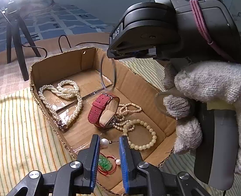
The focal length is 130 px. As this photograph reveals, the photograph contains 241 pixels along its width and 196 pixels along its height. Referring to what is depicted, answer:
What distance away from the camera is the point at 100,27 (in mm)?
651

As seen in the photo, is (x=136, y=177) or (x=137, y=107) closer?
(x=136, y=177)

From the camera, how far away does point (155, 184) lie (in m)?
0.060

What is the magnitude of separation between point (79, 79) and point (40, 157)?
0.610 feet

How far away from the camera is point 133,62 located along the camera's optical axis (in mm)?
399

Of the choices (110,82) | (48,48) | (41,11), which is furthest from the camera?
(41,11)

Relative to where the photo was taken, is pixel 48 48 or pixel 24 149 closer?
pixel 24 149

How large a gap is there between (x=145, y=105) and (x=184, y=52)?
7.20 inches

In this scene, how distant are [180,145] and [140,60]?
35.2 cm

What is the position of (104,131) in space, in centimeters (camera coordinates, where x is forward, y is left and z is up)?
(22.0, 2.7, -5.7)

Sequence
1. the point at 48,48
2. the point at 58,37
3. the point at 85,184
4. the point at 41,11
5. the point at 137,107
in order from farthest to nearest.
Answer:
the point at 41,11 > the point at 58,37 > the point at 48,48 > the point at 137,107 > the point at 85,184

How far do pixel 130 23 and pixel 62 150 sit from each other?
192 mm

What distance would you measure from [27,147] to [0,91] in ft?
0.546

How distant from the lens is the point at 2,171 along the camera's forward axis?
12.2 cm

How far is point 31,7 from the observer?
25.57 inches

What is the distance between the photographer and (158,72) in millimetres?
392

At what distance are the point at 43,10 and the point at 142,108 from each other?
103.6 centimetres

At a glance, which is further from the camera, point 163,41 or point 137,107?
point 137,107

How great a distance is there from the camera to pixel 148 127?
238 mm

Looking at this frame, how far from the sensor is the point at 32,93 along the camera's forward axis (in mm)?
168

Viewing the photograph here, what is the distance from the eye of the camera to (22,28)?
243 mm

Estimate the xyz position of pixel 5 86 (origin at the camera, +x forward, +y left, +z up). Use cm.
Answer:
(23.2, 27.3, 3.1)

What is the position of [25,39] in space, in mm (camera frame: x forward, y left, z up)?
(439, 408, 268)
